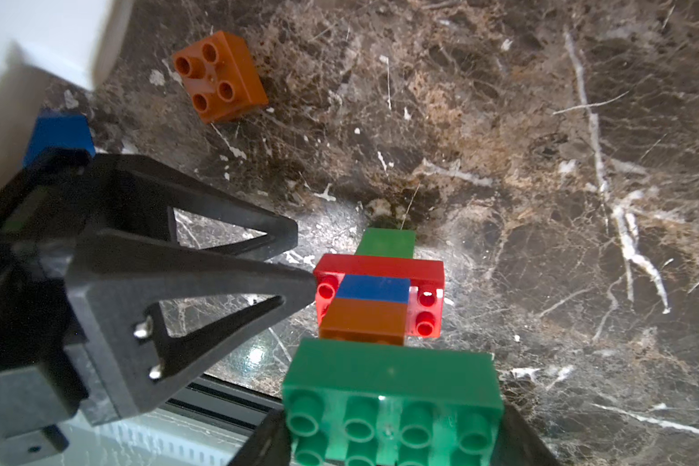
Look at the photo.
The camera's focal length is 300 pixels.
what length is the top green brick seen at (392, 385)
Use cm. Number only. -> 6.3
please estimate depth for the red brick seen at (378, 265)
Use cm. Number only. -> 14.9
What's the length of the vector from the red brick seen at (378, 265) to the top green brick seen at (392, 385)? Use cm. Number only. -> 6.8
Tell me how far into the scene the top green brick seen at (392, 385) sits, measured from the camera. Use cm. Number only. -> 8.8
